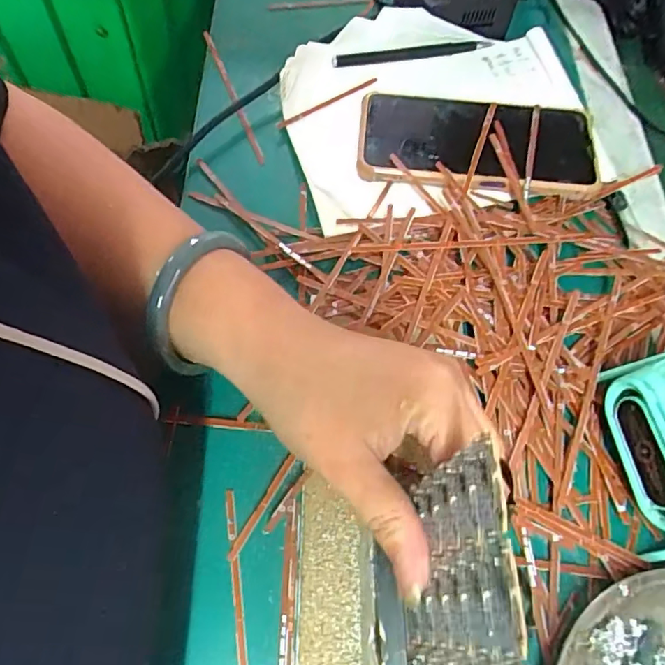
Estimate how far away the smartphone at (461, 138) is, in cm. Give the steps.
Opposite edges: (359, 136), (595, 153)
Physical size across the line of sight ≈ 16.2 cm
Size in the image = √((595 − 359)² + (153 − 136)²) = 237 px
Focal length ≈ 550 px
Distance from the camera = focal length × physical size / size in the image = 550 × 16.2 / 237 = 37.6 cm
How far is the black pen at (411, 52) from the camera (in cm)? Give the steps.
Opposite edges: (332, 62), (491, 45)
Physical size across the line of sight ≈ 12.1 cm
Size in the image = √((491 − 332)² + (62 − 45)²) = 160 px
Distance from the camera = focal length × physical size / size in the image = 550 × 12.1 / 160 = 41.6 cm
